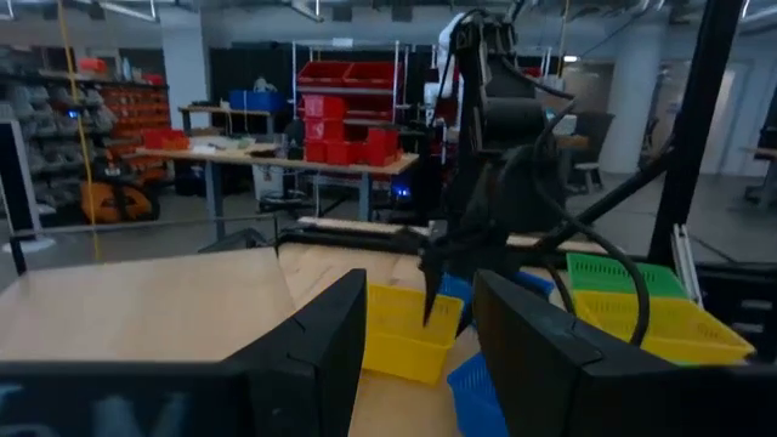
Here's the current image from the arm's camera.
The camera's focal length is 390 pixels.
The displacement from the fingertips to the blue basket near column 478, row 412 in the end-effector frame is 2.5 inches right, 8.2 inches down and 6.3 inches forward.
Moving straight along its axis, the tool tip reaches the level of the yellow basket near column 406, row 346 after 10.1 inches.
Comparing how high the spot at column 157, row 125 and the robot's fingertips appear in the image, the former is higher.
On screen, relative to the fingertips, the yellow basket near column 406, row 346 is lower.
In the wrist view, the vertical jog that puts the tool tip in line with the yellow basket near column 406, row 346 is 8.5 inches down.
